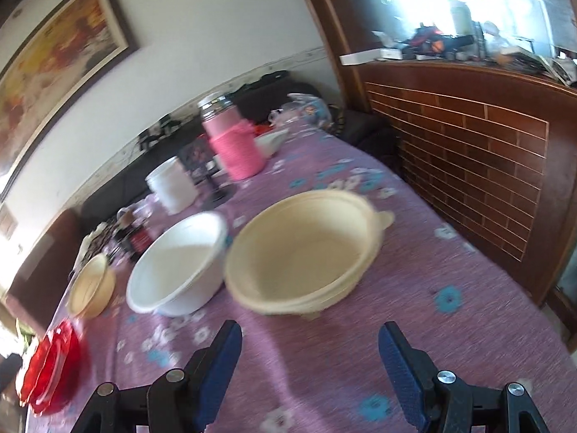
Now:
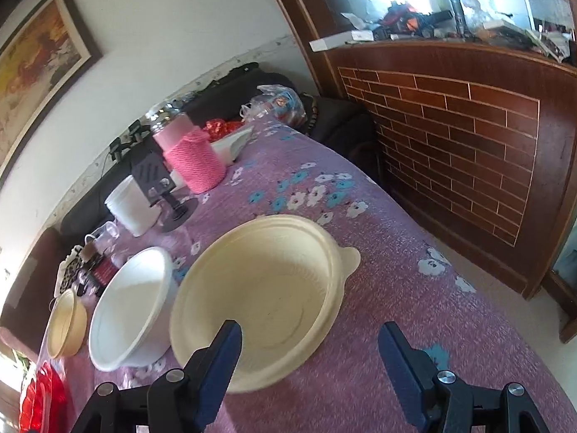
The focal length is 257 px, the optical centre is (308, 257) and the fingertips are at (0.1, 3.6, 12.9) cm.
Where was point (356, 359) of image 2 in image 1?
[388, 298]
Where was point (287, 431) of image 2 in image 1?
[326, 359]
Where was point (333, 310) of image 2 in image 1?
[368, 259]
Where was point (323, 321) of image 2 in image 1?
[360, 264]
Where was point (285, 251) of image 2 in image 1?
[328, 219]
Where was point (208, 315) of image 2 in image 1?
[258, 267]
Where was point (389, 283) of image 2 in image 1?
[413, 243]
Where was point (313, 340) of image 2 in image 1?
[352, 276]
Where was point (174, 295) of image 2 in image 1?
[227, 250]
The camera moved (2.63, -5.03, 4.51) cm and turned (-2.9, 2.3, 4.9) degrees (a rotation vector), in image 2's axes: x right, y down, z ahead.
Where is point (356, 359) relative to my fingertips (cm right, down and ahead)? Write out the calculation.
Match in image 1: (388, 298)
Lens distortion: small
Corrected for the turn = (388, 298) rotated by (2.9, -2.3, -4.9) degrees = (379, 278)
Disparity in y = 278 - 359 = -81 px
Pixels from centre = 278 - 257 = 21 px
Depth = (focal length * move down - pixels from centre * move ahead) / disparity = (257 * (-5.03) - 21 * 4.51) / (-81) = (-1292.71 - 94.71) / (-81) = -1387.42 / (-81) = 17.1 cm
Right of the camera: about 3.3 cm
Down from the camera: about 7.2 cm
Offset = (right, down, depth) - fingertips = (3.3, 7.2, 17.1) - (0.1, 3.6, 12.9) = (3.2, 3.6, 4.2) cm
Between the fingers? no
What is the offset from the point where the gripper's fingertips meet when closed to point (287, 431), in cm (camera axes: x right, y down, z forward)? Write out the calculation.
Match in image 1: (326, 359)
Lens distortion: too large to triangulate
Depth: about 14.4 cm
Right of the camera: about -1.4 cm
Down from the camera: about 11.8 cm
Offset = (right, down, depth) - fingertips = (-1.4, 11.8, 14.4) - (0.1, 3.6, 12.9) = (-1.5, 8.2, 1.5) cm
Between the fingers? no
